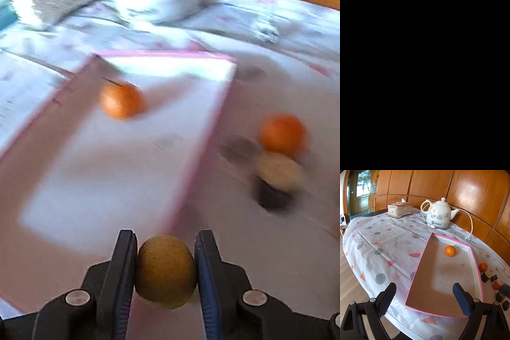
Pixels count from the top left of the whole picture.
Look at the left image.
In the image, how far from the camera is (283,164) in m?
0.213

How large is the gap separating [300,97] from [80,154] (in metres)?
0.228

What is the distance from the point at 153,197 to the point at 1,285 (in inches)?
5.65

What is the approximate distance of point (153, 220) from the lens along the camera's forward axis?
0.742ft

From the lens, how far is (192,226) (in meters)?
0.220

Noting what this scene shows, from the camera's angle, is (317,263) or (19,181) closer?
(317,263)

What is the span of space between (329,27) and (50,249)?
44.5cm

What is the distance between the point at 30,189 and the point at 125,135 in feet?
0.345

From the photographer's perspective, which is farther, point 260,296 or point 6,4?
point 6,4

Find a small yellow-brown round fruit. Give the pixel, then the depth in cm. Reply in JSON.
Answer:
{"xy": [166, 270], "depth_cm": 10.4}

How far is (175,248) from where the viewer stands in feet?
0.356

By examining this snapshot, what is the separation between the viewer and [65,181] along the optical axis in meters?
0.266

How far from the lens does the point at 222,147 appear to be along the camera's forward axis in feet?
0.866

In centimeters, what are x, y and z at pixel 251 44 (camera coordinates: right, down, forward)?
(9.8, -15.0, 34.1)

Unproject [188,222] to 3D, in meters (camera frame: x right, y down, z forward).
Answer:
(0.014, 0.038, 0.223)

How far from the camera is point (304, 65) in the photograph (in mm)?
306

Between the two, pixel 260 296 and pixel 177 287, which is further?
pixel 177 287

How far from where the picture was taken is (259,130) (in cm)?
27.1
